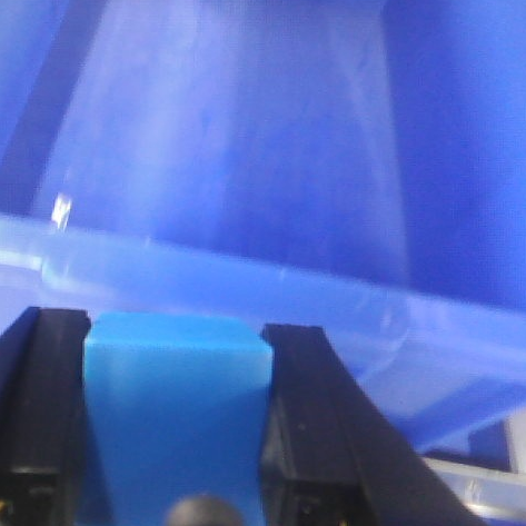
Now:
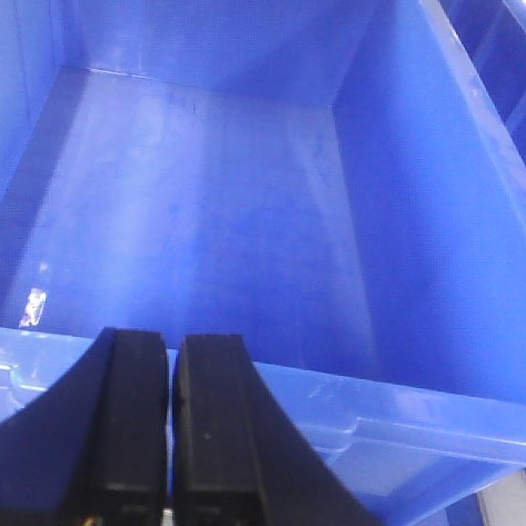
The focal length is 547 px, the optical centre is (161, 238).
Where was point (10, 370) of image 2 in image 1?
[41, 270]
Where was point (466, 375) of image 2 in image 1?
[509, 298]
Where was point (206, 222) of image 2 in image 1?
[239, 134]
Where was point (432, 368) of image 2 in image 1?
[471, 290]
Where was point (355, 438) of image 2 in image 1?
[397, 355]
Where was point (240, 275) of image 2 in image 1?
[272, 190]
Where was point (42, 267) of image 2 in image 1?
[68, 174]
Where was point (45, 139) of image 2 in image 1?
[70, 39]
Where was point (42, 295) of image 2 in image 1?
[69, 201]
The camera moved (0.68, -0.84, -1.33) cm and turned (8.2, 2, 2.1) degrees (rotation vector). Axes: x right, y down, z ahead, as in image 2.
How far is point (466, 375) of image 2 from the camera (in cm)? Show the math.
Match in image 1: (509, 298)
Lens distortion: small
With the camera's turn undone = (509, 298) rotated by (-8.2, -2, -2.1) degrees = (494, 364)
Parallax in x = 494 - 466 = 28 px
Pixels from centre = 494 - 161 = 333 px
Depth = (focal length * move right - pixels from centre * move ahead) / parallax = (547 * 0.68 - 333 * (-1.33)) / 28 = (371.96 - (-442.89)) / 28 = 814.85 / 28 = 29.1 cm
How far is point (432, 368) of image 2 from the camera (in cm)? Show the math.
Match in image 1: (471, 290)
Lens distortion: small
With the camera's turn undone = (471, 290) rotated by (-8.2, -2, -2.1) degrees = (456, 358)
Parallax in x = 456 - 432 = 24 px
Pixels from centre = 456 - 161 = 295 px
Depth = (focal length * move right - pixels from centre * move ahead) / parallax = (547 * 0.68 - 295 * (-1.33)) / 24 = (371.96 - (-392.35)) / 24 = 764.31 / 24 = 31.8 cm
